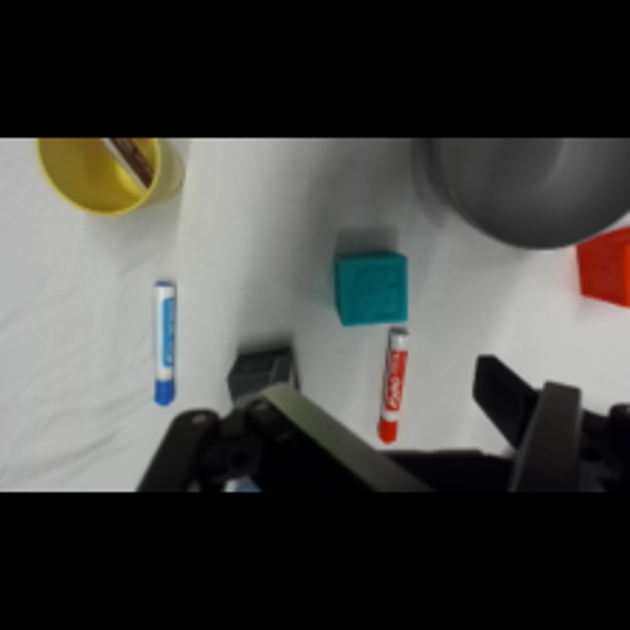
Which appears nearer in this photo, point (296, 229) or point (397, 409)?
point (296, 229)

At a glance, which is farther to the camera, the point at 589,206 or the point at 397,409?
the point at 397,409

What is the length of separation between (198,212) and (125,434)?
24.9 cm

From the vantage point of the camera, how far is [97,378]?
34.8 cm

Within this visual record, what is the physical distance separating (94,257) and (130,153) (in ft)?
0.39

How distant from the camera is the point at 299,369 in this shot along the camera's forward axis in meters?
0.35

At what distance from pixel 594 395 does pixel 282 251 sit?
14.63 inches

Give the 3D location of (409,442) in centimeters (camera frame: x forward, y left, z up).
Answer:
(38.1, -10.4, -13.9)

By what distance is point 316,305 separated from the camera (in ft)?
1.10

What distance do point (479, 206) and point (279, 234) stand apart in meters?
0.18

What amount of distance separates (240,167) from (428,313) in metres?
0.23

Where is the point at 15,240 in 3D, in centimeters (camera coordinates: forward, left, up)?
(31.1, 27.5, 7.2)

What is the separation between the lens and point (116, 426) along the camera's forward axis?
0.36m

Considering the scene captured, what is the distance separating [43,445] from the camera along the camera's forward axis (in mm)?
366

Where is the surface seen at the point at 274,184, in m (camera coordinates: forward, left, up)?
(0.306, 0.038, 0.122)

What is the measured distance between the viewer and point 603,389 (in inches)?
14.62

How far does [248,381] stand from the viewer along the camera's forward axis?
299 millimetres

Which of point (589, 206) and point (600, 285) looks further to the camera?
point (600, 285)

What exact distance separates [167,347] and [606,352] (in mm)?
453

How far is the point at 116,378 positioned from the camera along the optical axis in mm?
349

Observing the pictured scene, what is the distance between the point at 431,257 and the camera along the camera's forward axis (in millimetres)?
329
